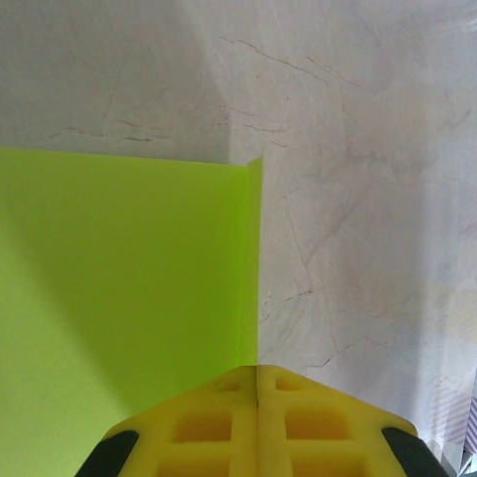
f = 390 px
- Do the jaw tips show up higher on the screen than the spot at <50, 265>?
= no
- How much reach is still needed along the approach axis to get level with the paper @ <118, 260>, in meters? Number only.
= 0.041
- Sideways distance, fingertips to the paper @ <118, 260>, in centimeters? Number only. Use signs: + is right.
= -4.4
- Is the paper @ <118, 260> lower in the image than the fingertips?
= no
